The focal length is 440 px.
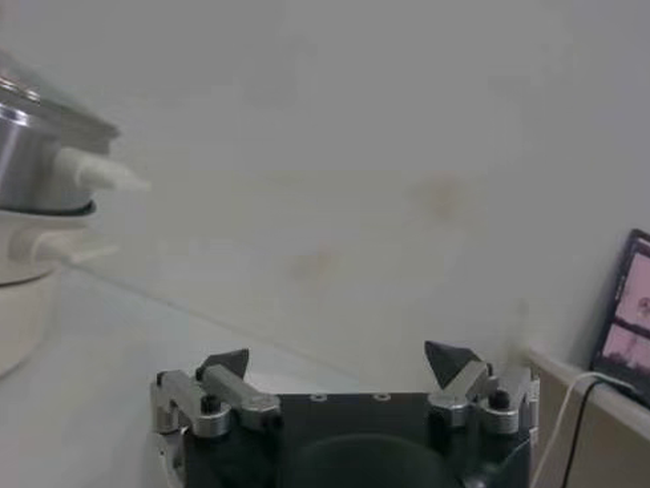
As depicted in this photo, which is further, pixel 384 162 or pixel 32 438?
pixel 384 162

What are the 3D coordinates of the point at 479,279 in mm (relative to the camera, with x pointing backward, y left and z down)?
(-732, -257, 60)

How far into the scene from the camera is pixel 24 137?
276mm

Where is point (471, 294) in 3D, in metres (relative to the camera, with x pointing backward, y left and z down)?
(-0.733, -0.244, 0.085)

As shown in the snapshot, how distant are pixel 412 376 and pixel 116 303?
47.9 centimetres

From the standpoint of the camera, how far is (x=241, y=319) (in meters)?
0.682

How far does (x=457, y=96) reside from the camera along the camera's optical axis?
689 millimetres

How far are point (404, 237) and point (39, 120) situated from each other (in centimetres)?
53.0

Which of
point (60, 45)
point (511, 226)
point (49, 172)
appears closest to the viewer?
point (49, 172)

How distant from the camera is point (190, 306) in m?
0.668

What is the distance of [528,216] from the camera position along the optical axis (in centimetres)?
73.0

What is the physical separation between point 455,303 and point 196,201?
448 millimetres

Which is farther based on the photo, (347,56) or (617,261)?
(617,261)

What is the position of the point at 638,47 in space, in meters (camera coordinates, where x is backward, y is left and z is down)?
(-0.722, -0.513, -0.322)

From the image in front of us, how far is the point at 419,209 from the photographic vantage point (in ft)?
2.302

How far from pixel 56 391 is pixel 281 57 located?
52.0 centimetres

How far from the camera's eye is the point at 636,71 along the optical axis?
2.382 ft

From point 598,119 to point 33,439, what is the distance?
0.856 metres

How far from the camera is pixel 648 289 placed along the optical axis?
2.487 feet

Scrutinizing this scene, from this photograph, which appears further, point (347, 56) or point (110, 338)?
point (347, 56)

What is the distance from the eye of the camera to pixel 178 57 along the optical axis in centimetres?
64.2

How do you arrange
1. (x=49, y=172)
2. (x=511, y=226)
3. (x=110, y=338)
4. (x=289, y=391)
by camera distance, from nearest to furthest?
(x=49, y=172)
(x=110, y=338)
(x=289, y=391)
(x=511, y=226)

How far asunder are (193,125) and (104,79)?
0.142 meters
